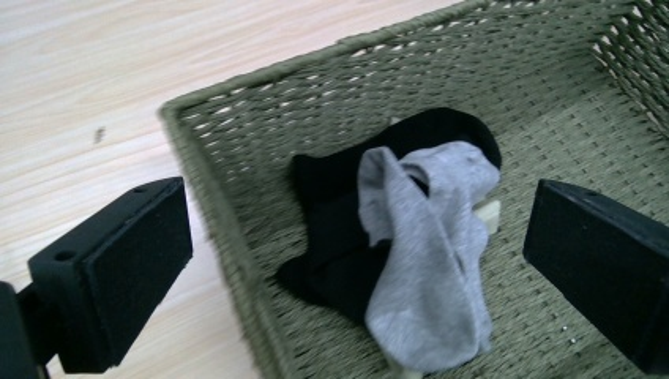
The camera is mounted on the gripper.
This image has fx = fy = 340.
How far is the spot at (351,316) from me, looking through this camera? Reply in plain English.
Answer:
The spot at (351,316) sits 214 mm from the camera.
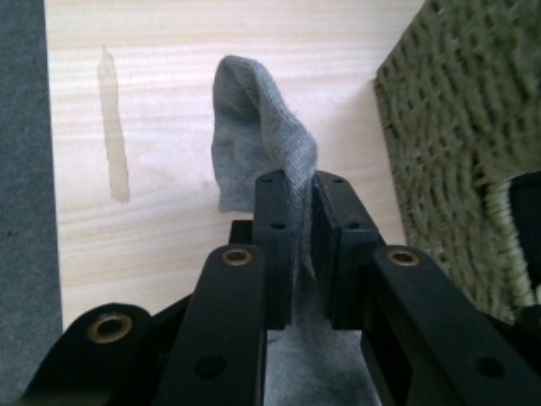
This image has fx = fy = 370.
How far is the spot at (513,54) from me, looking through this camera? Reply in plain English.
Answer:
The spot at (513,54) sits 125 mm from the camera.
